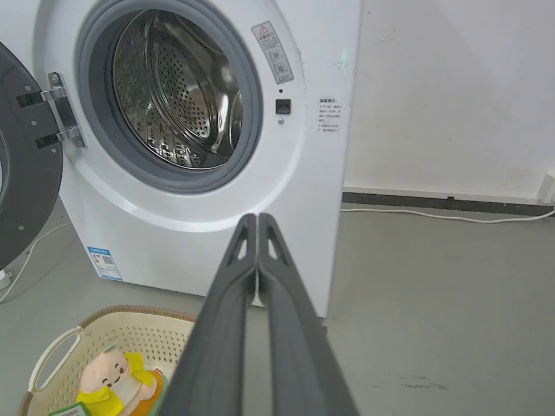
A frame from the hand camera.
Please tell me the depth of point (41,242) as seen from the camera.
=> The camera's distance to point (41,242) comes out to 0.925 metres.
Distance, point (68,151) to point (41,242)?
=> Between point (68,151) and point (41,242), the distance is 0.625 metres.
Point (515,111) vs point (451,319): is the first one farther from the camera?
=> Yes.
From this vantage point, how far off is point (431,182)?
=> In this image, the depth of point (431,182) is roughly 0.988 metres.
Point (421,378) or point (470,175), farther from camera?
=> Measured from the camera, the farther of point (421,378) and point (470,175) is point (470,175).
What's the camera depth reading for point (68,151)?
=> The z-distance from the camera to point (68,151) is 0.527 metres.
Next, the distance between point (421,378) and point (431,182).
=> As the crow flies, point (421,378) to point (431,182) is 0.635 metres.
